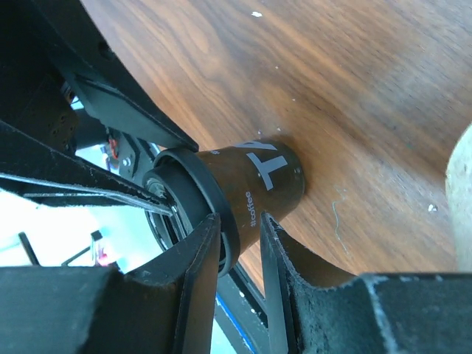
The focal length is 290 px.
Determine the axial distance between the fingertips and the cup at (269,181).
3.8 cm ahead.

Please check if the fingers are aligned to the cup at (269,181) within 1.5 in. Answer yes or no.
yes

